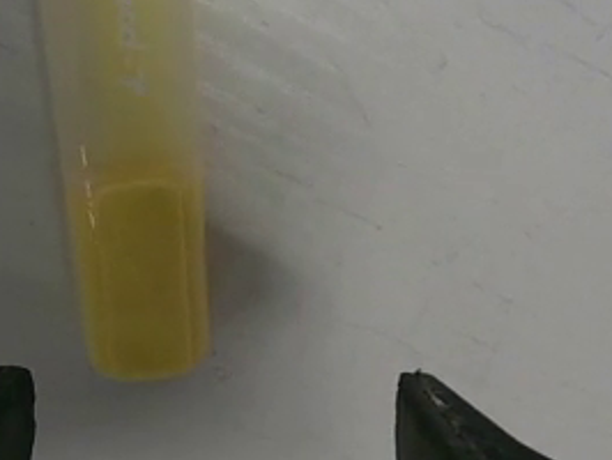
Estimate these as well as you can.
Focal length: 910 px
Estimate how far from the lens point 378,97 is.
Close to 16.8 cm.
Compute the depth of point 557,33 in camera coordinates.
Maybe 17.0 cm.
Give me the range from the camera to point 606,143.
That's 18.5 cm.
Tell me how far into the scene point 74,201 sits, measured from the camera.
Somewhere near 15.2 cm.
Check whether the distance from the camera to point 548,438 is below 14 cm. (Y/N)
N
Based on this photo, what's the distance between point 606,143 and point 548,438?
Straight line: 7.9 cm.
